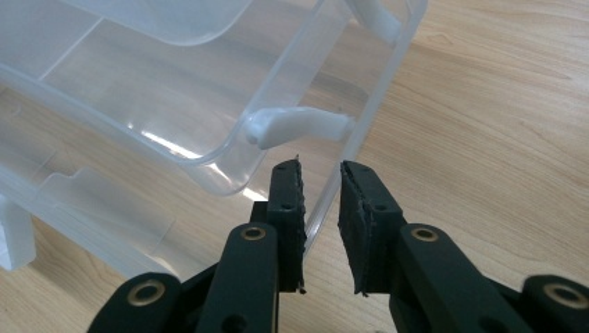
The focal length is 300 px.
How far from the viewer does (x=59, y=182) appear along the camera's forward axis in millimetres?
226

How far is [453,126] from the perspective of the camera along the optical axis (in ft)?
0.736

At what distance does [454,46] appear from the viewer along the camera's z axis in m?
0.256

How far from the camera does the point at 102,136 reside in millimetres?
242

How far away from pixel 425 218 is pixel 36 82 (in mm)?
344

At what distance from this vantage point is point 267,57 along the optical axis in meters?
0.263

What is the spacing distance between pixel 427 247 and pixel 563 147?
221 mm

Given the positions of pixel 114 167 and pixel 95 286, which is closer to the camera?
pixel 95 286

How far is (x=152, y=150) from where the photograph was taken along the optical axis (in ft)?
0.763

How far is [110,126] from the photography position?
0.804 feet

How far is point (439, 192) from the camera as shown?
20.5 centimetres

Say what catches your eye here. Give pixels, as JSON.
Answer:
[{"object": "base wall", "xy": [363, 126]}]

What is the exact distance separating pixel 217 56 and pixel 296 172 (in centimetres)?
20.4

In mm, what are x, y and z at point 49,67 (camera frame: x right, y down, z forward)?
(-226, -93, 277)

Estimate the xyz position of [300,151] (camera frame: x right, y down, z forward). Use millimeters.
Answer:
(6, -11, 223)

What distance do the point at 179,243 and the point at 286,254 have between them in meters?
0.146

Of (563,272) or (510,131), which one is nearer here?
(563,272)

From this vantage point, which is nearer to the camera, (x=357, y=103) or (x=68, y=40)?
(x=357, y=103)
